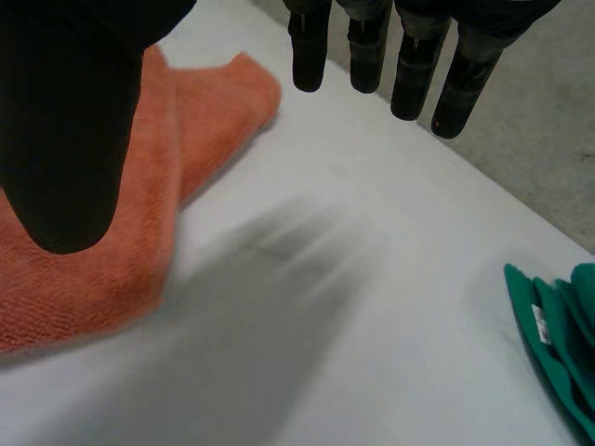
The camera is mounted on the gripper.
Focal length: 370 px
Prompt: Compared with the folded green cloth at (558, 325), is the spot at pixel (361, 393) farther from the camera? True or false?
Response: false

